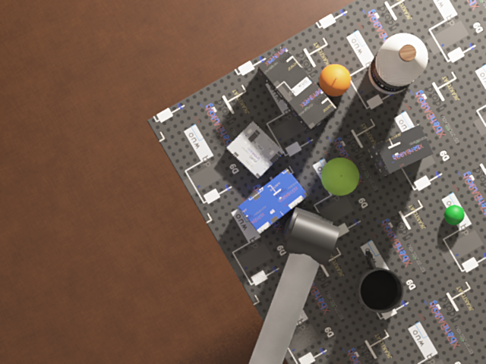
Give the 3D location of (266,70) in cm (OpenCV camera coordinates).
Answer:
(4.4, -21.4, 283.3)

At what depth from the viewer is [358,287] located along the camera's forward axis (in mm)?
2823

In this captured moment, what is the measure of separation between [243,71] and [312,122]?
19.1cm

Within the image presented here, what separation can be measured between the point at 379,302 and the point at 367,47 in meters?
0.502

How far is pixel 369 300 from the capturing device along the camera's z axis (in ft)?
9.517

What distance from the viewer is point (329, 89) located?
287.2 centimetres

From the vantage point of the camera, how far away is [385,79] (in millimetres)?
2739

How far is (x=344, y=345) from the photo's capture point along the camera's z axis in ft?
9.520

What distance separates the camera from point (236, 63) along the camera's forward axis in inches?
149.56

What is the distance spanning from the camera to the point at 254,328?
12.382ft

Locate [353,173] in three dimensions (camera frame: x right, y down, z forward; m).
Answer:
(0.212, -0.017, 2.853)

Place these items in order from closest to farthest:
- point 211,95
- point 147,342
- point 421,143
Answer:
1. point 421,143
2. point 211,95
3. point 147,342

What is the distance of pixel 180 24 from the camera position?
3803mm

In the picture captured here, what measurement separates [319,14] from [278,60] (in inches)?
39.28

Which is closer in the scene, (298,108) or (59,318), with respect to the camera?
(298,108)

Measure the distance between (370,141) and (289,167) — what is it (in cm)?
16.6

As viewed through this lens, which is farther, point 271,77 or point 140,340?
point 140,340

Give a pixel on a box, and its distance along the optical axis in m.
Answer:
[272, 201], 2.840 m
